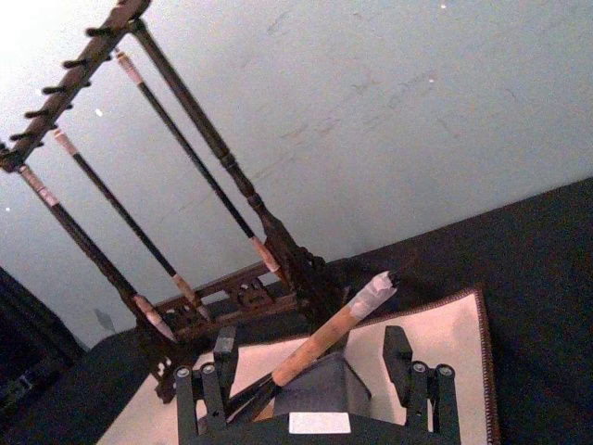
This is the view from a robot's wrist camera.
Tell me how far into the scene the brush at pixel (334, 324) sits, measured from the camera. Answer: approximately 0.234 metres
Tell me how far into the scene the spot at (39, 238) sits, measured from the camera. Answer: approximately 0.799 metres
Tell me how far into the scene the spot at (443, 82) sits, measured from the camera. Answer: approximately 0.355 metres
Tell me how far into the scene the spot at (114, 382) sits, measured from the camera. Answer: approximately 0.629 metres
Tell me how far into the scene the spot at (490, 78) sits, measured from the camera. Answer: approximately 0.339 metres
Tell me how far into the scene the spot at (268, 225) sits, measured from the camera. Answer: approximately 0.323 metres
